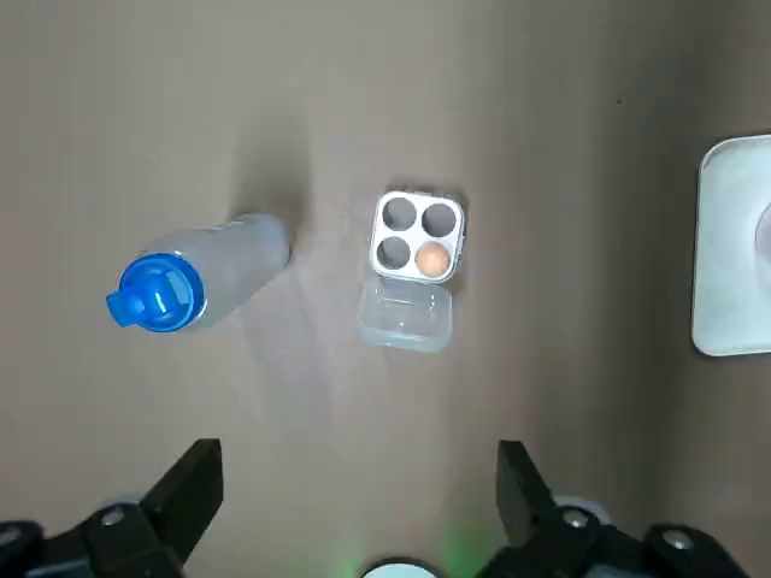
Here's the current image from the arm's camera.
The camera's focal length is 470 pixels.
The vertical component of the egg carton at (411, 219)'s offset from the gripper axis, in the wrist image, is 9 cm up.
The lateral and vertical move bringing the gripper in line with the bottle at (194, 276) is 15 cm to the left and 4 cm up.
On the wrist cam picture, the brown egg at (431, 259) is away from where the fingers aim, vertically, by 4 cm up.
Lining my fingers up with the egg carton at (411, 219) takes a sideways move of 3 cm to the right.
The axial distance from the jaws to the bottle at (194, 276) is 22 cm.
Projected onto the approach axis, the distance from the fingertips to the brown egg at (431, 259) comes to 40 cm.
